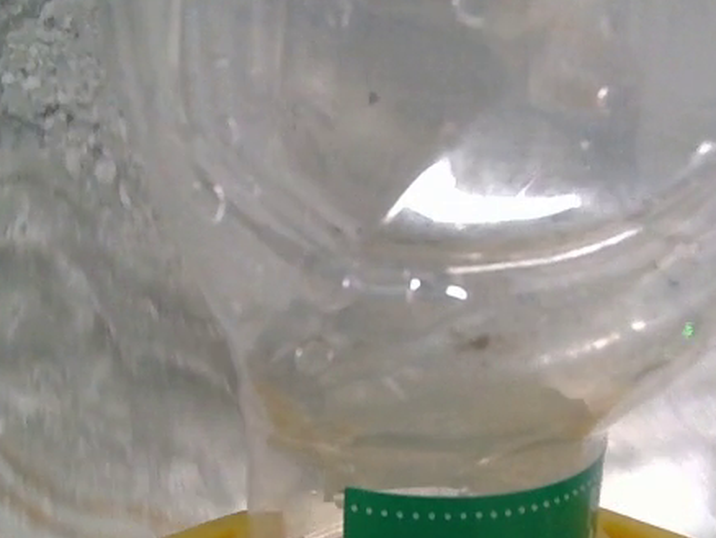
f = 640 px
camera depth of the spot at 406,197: 11.8 cm
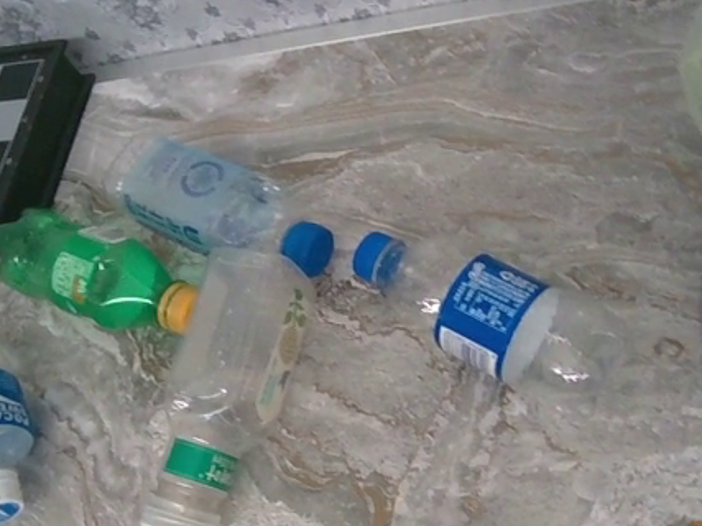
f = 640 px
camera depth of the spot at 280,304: 35.9 cm
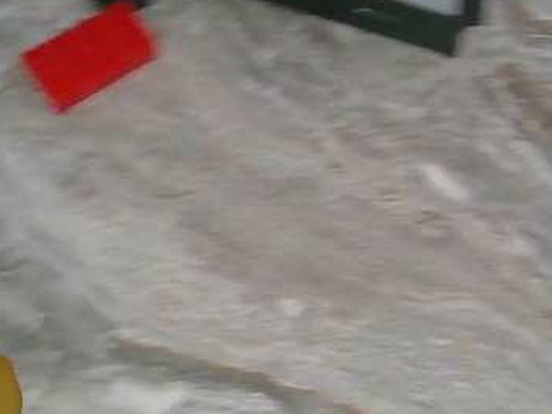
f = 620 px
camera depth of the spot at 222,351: 31.6 cm
